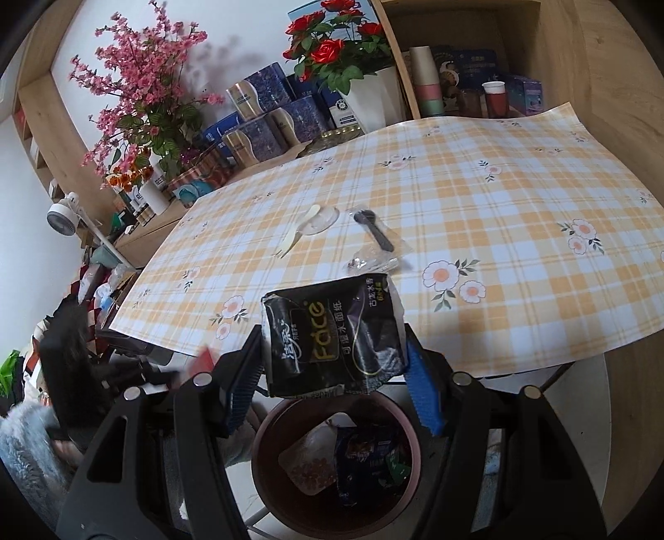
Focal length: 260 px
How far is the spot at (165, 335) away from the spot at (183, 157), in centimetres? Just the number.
100.3
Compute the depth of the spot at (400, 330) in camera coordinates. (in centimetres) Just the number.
10.4
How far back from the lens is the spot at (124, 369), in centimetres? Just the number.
18.5
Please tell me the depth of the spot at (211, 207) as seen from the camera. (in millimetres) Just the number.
674
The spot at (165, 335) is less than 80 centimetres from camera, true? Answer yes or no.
yes
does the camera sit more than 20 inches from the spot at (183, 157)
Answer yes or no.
yes
